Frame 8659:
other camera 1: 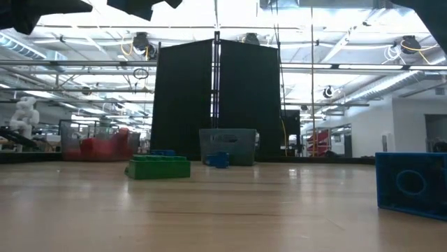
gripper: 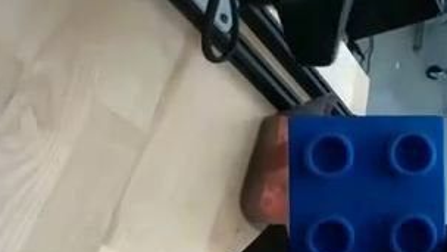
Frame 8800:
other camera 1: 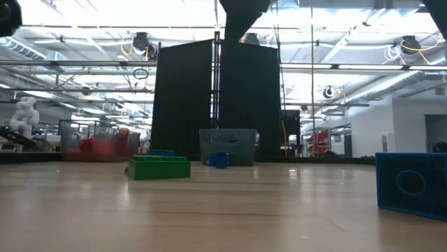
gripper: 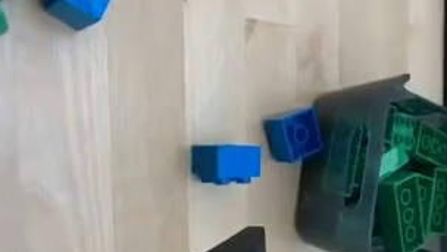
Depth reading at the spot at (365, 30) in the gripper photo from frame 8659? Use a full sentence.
The spot at (365, 30) in the gripper photo from frame 8659 has a depth from the camera of 2571 millimetres.
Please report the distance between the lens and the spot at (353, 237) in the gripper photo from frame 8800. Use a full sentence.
The distance from the camera to the spot at (353, 237) in the gripper photo from frame 8800 is 315 millimetres.
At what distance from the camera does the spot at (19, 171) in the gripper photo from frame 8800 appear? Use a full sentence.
The z-distance from the camera to the spot at (19, 171) in the gripper photo from frame 8800 is 267 millimetres.
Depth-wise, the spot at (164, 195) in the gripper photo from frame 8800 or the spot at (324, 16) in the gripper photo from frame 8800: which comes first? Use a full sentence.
Looking at the spot at (164, 195) in the gripper photo from frame 8800 and the spot at (324, 16) in the gripper photo from frame 8800, the camera sits closer to the spot at (164, 195) in the gripper photo from frame 8800.
